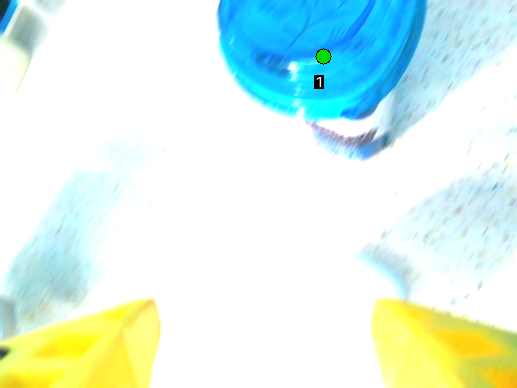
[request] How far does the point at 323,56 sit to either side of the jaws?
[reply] Right: 1.0 in
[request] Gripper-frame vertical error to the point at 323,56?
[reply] Up: 2.6 in
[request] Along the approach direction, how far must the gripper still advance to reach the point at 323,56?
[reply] 2.9 in
